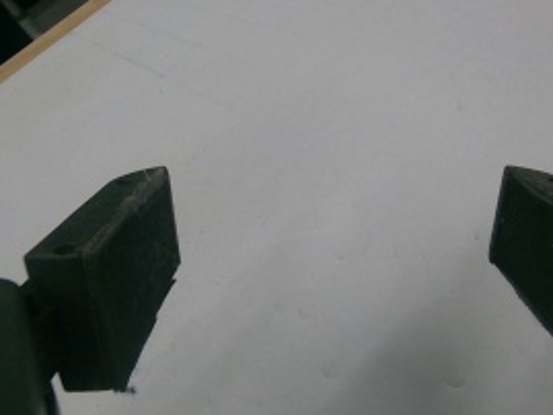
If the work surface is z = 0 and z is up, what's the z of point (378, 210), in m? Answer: 0.000 meters
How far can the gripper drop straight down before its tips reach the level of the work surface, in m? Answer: 0.047 meters
